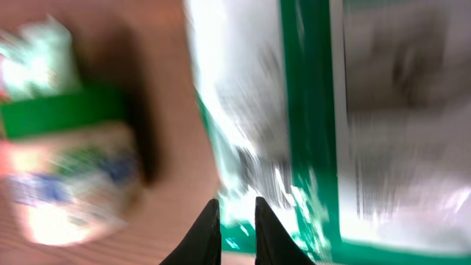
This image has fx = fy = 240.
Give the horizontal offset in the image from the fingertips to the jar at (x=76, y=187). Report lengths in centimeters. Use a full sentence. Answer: The lateral offset of the jar from the gripper fingertips is 8.2 cm to the left.
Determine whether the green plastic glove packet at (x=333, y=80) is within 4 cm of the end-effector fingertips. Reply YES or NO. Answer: NO
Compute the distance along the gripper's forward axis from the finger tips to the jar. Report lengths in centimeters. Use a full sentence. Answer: Only counting the approach direction, the jar is forward of the fingertip plane by 2.7 cm.
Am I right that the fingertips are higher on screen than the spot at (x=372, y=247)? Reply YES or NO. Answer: YES.
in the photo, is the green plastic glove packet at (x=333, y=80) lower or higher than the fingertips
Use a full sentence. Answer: In the photo, the green plastic glove packet at (x=333, y=80) appears higher than the fingertips.
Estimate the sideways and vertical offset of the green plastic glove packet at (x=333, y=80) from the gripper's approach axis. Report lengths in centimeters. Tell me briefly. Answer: Shift 4.5 cm to the right and 4.7 cm up.
